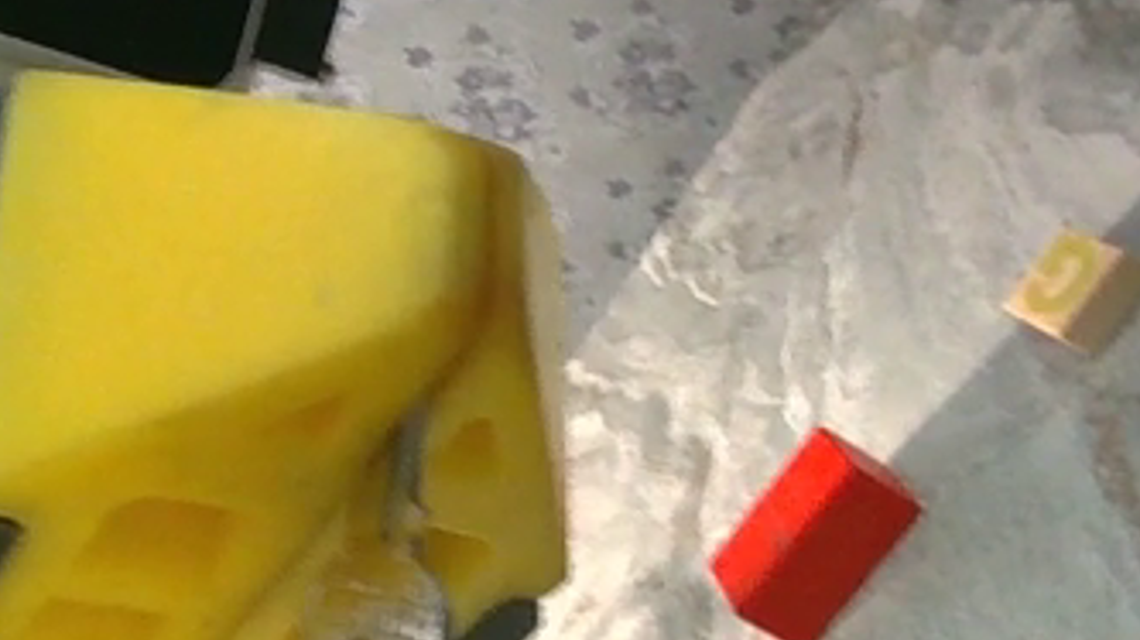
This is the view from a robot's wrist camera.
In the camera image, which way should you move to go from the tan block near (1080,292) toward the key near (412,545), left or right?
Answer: Left.
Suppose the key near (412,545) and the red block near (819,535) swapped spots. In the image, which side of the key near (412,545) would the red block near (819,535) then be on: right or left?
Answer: Left.
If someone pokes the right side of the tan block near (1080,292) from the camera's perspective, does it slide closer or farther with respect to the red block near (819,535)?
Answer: Closer.
